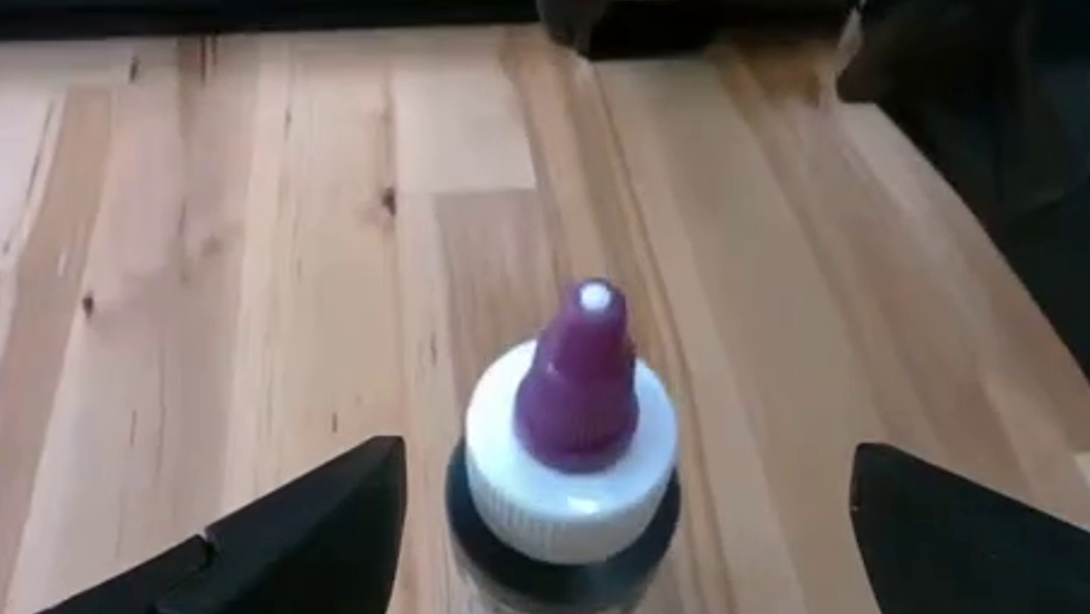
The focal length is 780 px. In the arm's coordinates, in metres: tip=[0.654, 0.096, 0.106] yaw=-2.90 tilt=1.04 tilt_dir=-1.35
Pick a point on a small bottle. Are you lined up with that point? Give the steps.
Small bottle: at (566, 518)
Spot straight below the gripper: (646, 482)
Gap right in the picture: about -0.011 m
Gap up in the picture: about -0.012 m
Picture right, in the arm's axes = (cos(yaw), sin(yaw)) = (cos(-2.90), sin(-2.90)) = (-0.971, -0.239)
Picture up, in the arm's axes = (-sin(yaw), cos(yaw)) = (0.239, -0.971)
Move = gap right * picture right + gap up * picture up = -0.011 * (-0.971, -0.239) + (-0.012) * (0.239, -0.971) = (0.008, 0.014) m
New position = tip + move = (0.654, 0.096) + (0.008, 0.014) = (0.662, 0.110) m
Distance to move = sqrt(0.008^2 + 0.014^2) = 0.016 m
Lined up (within 0.02 m)? 0.016 < 0.02, so yes
